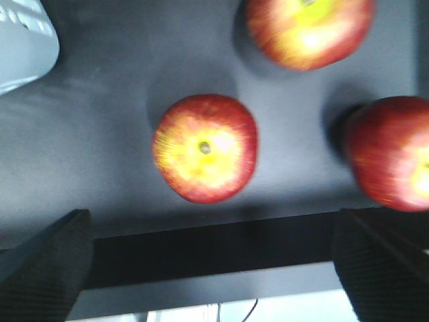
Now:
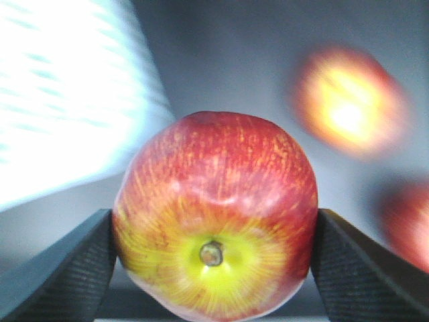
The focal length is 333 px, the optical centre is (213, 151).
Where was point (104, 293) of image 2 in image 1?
on the gripper
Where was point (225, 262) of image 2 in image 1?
moved
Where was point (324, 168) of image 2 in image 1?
[279, 82]
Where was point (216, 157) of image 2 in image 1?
moved
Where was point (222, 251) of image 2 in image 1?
moved
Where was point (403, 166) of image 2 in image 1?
[373, 68]
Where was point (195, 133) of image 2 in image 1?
moved
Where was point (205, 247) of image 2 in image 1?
moved
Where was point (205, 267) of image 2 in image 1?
moved
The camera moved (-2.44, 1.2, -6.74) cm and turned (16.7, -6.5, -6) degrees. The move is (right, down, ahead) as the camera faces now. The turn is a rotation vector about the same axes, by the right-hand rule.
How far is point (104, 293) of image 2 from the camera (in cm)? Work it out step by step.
Same point in image 1: it moves with the camera, so can't triangulate
Depth by eye ~ 10.9 cm
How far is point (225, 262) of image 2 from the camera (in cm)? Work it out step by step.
Same point in image 1: it moved, so can't triangulate
Depth by eye ~ 10.3 cm
